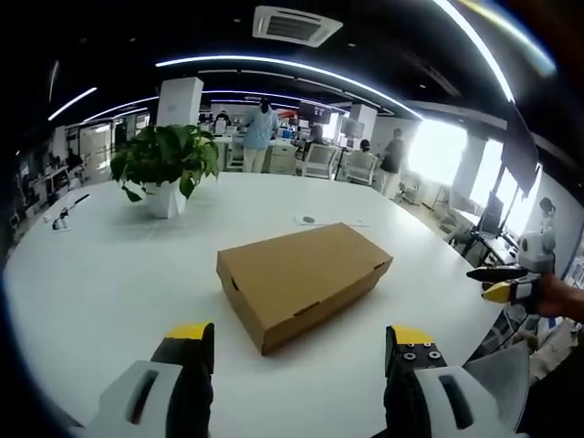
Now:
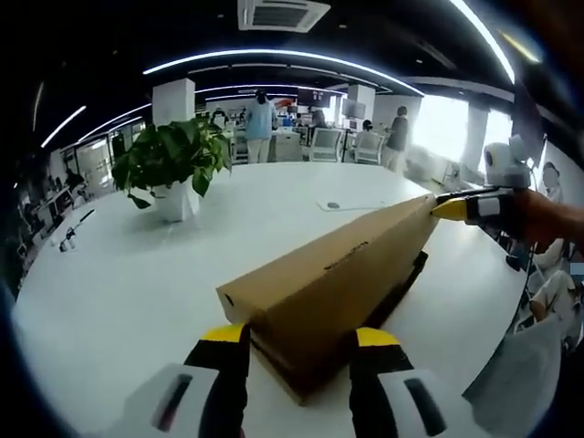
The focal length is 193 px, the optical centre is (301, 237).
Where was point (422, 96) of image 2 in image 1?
[421, 120]
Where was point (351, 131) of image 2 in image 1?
[347, 150]
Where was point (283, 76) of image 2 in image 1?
[289, 87]
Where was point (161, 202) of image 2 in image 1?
[151, 198]
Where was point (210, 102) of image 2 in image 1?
[215, 104]
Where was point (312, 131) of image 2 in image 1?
[308, 146]
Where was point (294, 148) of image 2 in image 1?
[289, 160]
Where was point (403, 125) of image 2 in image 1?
[398, 147]
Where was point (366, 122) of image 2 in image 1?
[363, 142]
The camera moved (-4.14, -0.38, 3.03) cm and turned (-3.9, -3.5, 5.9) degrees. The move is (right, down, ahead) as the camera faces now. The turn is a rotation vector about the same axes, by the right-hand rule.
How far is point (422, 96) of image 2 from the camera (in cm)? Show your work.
In image 1: (421, 120)
Lens distortion: too large to triangulate
Depth ≈ 318.7 cm
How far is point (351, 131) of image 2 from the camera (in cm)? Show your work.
In image 1: (347, 150)
Lens distortion: too large to triangulate
Depth ≈ 302.5 cm
